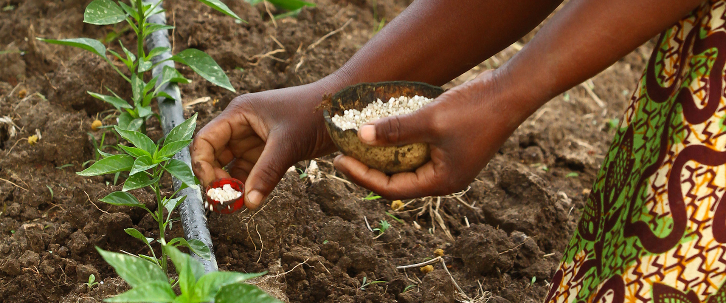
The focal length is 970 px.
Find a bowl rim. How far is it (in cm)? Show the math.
Position in the image: (374, 84)
Edges: (322, 115), (440, 87)
Span in pixels = sqrt((440 - 322)**2 + (115 - 87)**2) = 121 px
Physical span ~ 10.0 cm
Distance = focal length * physical span / span in pixels = 970 * 10.0 / 121 = 80.2 cm
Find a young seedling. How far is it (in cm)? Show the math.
Position in the image: (149, 176)
Edges: (139, 133), (165, 272)
Span in pixels = sqrt((165 - 139)**2 + (272 - 133)**2) = 141 px
Physical span ~ 12.2 cm
Distance = focal length * physical span / span in pixels = 970 * 12.2 / 141 = 83.9 cm
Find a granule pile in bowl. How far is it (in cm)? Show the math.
Position in the image: (379, 111)
Edges: (333, 122), (432, 98)
Span in pixels = sqrt((432 - 333)**2 + (122 - 98)**2) = 102 px
Physical span ~ 8.6 cm
Distance = focal length * physical span / span in pixels = 970 * 8.6 / 102 = 81.8 cm
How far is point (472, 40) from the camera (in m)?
0.873
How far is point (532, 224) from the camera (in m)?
1.053
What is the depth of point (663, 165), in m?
0.691
